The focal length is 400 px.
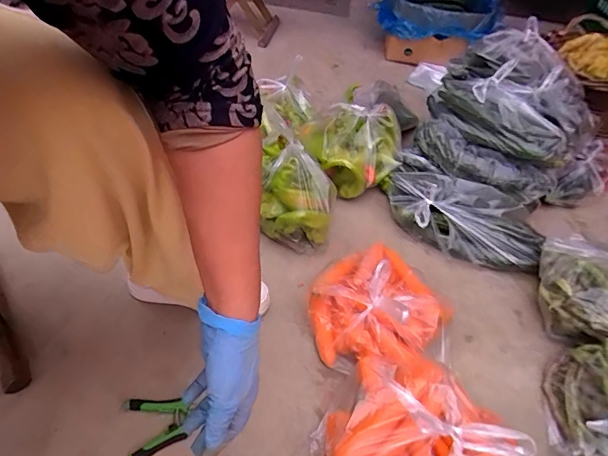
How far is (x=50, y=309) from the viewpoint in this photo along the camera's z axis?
0.67m

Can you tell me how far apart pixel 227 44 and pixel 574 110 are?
1.20 m

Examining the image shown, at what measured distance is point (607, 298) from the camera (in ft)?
2.31

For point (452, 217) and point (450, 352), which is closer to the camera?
point (450, 352)

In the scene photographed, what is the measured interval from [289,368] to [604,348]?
1.653ft

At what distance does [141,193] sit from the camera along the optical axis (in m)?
0.35

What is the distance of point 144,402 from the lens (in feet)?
1.89

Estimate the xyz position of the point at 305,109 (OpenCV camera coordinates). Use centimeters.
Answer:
(0.4, -35.0, 118.9)

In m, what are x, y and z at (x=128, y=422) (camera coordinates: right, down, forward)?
(-0.248, 0.274, 0.558)

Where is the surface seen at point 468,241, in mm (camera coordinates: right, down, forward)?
(365, 30, 916)

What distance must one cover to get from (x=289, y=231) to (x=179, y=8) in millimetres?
574

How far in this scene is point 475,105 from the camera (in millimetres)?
1115

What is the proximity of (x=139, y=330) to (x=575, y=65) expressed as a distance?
1792mm

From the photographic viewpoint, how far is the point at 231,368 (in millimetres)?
343

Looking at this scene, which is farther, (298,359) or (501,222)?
(501,222)

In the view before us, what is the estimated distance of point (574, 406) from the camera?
64.2 centimetres

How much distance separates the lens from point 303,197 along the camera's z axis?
792 millimetres

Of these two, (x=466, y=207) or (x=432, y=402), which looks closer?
(x=432, y=402)

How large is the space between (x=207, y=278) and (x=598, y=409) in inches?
25.16

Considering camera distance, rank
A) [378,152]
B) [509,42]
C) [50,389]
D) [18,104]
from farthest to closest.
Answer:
1. [509,42]
2. [378,152]
3. [50,389]
4. [18,104]

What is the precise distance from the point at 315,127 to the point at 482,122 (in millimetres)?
426

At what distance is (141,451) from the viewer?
0.54 metres

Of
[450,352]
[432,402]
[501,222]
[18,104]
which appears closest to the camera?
[18,104]
